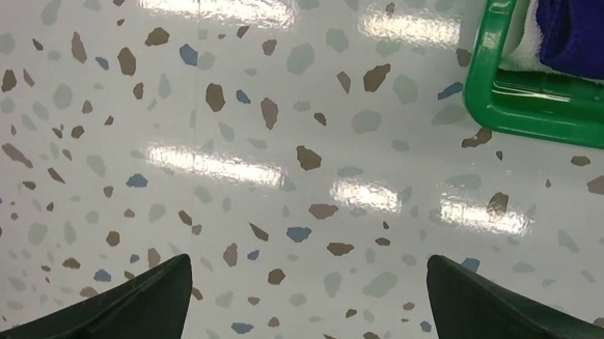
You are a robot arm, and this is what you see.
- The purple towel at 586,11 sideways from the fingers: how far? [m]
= 0.121 to the right
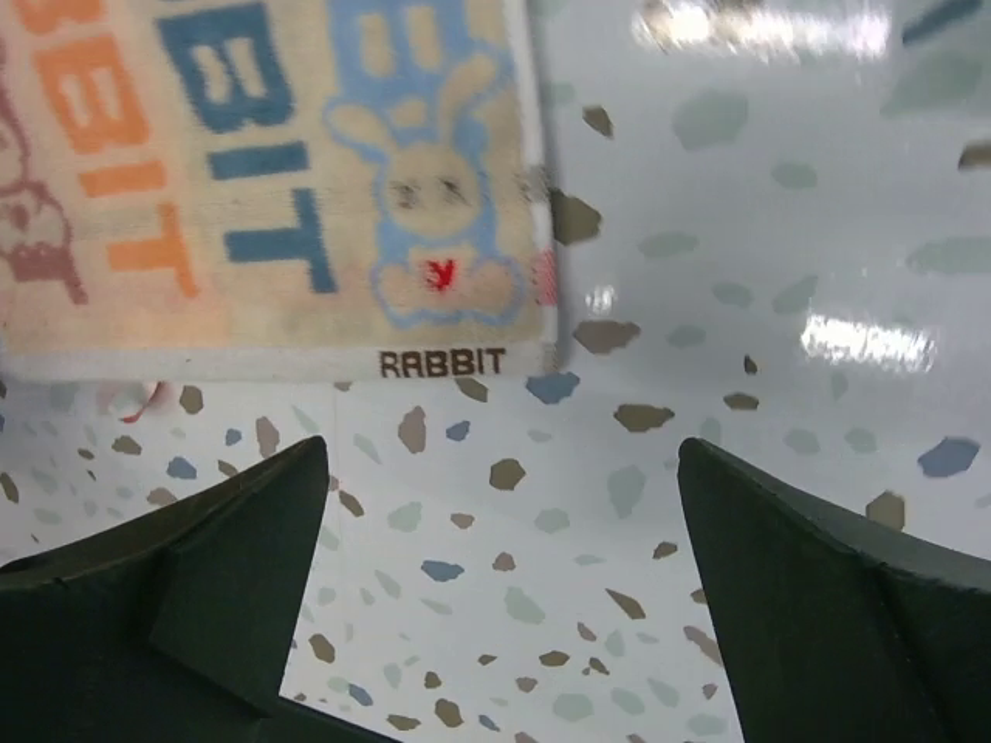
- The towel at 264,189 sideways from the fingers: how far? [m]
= 0.082 to the left
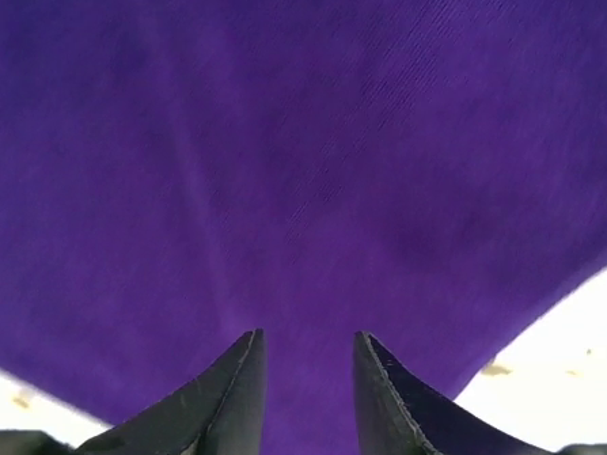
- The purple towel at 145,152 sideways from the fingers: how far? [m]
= 0.059 to the left
